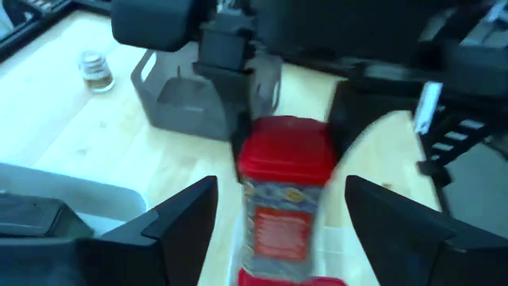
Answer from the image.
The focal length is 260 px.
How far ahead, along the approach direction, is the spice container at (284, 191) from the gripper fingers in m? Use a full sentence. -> To be level with the spice container at (284, 191), the gripper must still advance 0.011 m.
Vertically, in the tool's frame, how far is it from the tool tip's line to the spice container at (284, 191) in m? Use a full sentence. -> Viewed through the wrist-mounted camera, the spice container at (284, 191) is displaced vertically from the gripper's boresight by 0.007 m down.
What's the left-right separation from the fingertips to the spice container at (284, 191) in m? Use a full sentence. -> The left-right offset of the spice container at (284, 191) with respect to the end effector is 0.003 m right.
